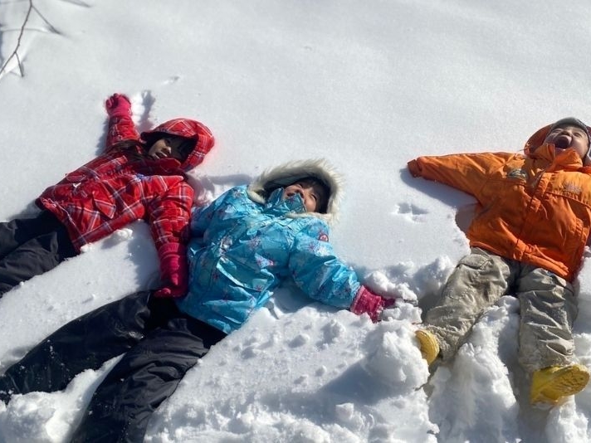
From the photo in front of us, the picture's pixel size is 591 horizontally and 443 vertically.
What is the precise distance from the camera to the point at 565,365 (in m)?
2.38

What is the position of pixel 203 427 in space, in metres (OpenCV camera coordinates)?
(-0.33, 0.73, 2.31)

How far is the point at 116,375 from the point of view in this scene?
8.17 feet

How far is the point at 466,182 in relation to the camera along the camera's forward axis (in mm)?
3228

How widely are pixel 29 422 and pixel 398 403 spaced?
1296mm

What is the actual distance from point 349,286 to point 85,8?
3429 mm

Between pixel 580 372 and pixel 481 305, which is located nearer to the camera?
pixel 580 372

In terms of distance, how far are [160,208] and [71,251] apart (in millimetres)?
457

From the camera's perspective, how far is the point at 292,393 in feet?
7.71

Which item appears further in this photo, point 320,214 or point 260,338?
point 320,214

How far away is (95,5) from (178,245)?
111 inches

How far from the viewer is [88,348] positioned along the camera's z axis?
8.56 ft

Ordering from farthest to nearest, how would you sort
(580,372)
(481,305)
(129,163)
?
(129,163), (481,305), (580,372)

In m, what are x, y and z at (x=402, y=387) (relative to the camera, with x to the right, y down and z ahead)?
(0.39, 0.60, 2.32)

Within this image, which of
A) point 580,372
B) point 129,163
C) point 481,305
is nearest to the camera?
point 580,372

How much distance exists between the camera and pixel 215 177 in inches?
136

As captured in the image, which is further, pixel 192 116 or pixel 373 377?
pixel 192 116

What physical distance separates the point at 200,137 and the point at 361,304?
1420 mm

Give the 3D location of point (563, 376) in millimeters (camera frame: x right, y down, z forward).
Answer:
(975, 565, 2295)

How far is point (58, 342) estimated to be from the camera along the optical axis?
262 cm

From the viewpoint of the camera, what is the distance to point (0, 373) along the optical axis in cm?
266

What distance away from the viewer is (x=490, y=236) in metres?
2.96

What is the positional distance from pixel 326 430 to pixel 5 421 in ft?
3.73
